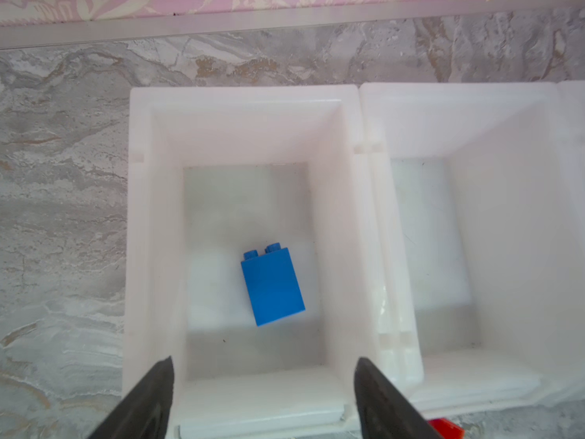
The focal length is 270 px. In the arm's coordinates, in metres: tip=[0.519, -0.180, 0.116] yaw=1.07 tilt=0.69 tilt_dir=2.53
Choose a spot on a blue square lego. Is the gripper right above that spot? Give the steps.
Blue square lego: pixel (276, 299)
Going straight down, the gripper lands at: (249, 329)
Gap right in the picture ≈ 0.015 m
Gap up in the picture ≈ 0.021 m
Picture right, in the arm's axes = (cos(yaw), sin(yaw)) = (cos(1.07), sin(1.07)) = (0.480, 0.877)
Picture up, in the arm's axes = (-sin(yaw), cos(yaw)) = (-0.877, 0.480)
Move = gap right × picture right + gap up × picture up = 0.015 × (0.480, 0.877) + 0.021 × (-0.877, 0.480) = (-0.011, 0.023) m
Goal = tip + move = (0.519, -0.180) + (-0.011, 0.023) = (0.508, -0.157) m
Length of the move = √((-0.011)² + 0.023²) = 0.025 m
Lined up (within 0.02 m)? 0.025 ≥ 0.02, so no
